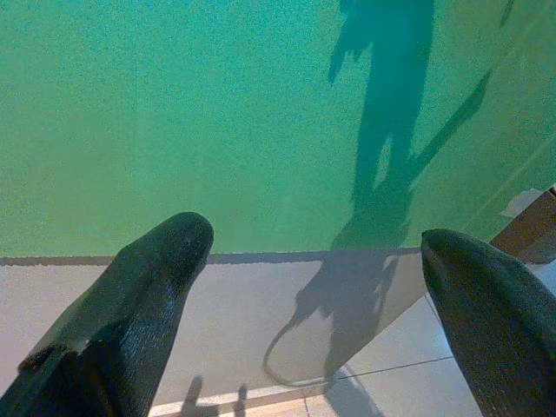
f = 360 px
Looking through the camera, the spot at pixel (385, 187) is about 29.7 cm away.
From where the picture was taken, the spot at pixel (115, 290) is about 6.6 cm away.
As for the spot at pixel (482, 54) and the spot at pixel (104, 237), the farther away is the spot at pixel (104, 237).
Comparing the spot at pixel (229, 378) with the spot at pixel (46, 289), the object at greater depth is the spot at pixel (229, 378).
